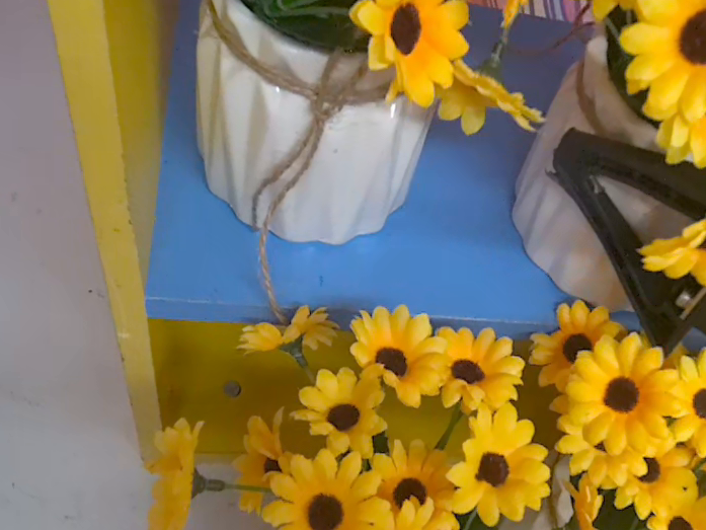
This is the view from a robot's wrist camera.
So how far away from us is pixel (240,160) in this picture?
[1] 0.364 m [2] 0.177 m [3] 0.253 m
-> [3]
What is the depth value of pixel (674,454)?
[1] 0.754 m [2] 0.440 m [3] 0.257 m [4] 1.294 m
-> [3]
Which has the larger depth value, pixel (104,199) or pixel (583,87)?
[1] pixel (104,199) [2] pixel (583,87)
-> [2]
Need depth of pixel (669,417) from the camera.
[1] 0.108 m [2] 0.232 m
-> [2]
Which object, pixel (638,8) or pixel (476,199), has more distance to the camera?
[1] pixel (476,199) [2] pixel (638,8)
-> [1]
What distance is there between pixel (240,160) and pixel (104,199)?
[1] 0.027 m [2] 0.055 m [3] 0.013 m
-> [2]
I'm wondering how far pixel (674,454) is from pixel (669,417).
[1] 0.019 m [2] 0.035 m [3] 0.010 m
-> [2]
